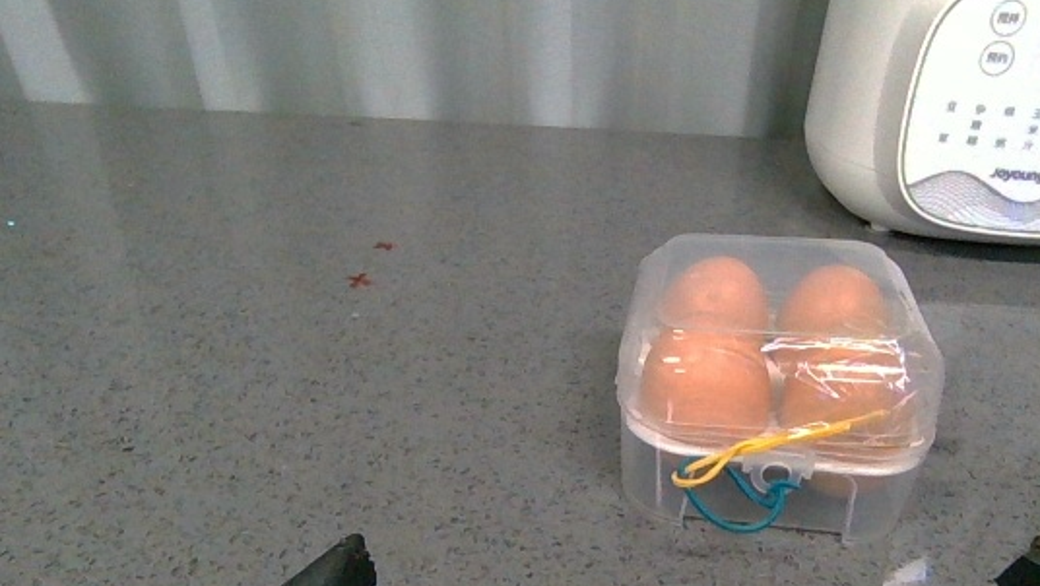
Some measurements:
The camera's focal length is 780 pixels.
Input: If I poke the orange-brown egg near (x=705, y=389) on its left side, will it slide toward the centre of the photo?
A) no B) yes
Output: A
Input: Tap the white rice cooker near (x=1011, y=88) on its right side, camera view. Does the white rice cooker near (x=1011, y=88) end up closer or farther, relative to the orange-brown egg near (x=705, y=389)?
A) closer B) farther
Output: A
